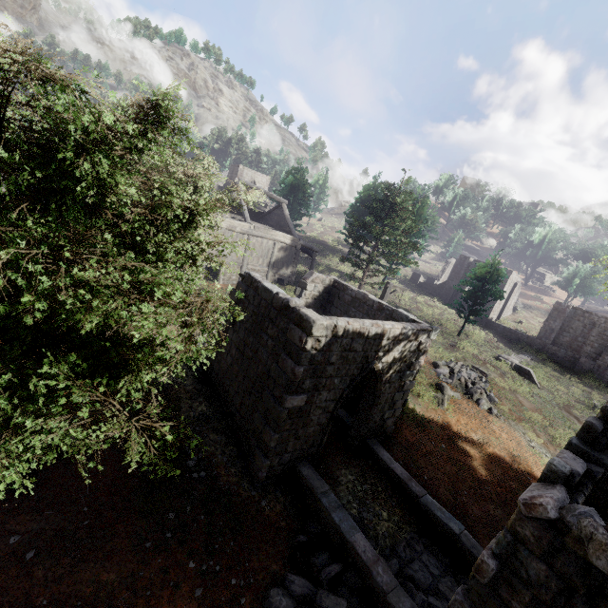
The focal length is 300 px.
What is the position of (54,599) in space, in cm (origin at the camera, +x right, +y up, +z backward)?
(-431, -511, -525)

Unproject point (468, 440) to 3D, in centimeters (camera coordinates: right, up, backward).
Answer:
(765, -632, -1410)

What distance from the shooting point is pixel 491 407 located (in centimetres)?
1747

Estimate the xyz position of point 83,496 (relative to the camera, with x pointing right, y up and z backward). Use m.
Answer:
(-4.95, -4.31, -6.82)

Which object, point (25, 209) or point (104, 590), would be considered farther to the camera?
point (104, 590)

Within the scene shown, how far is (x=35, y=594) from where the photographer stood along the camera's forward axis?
5.25m

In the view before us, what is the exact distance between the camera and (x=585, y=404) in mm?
23766

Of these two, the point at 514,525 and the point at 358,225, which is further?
the point at 358,225

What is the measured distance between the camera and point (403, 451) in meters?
11.7

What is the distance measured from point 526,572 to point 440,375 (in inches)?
626

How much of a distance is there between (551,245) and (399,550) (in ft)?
245

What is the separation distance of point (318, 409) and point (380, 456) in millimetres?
3524

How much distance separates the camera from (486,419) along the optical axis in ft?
52.5

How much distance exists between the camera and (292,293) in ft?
76.6

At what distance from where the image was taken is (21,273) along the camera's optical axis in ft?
11.0

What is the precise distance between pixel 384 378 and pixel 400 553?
466cm

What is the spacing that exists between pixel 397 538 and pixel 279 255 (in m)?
20.8

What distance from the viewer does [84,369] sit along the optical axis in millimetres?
3877

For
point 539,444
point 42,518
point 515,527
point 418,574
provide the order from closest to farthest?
point 515,527 → point 42,518 → point 418,574 → point 539,444

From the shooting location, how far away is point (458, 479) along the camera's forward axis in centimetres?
1174

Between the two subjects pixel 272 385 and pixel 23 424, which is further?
pixel 272 385

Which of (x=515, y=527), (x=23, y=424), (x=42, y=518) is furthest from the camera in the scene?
(x=42, y=518)

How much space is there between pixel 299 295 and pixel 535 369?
24.4m
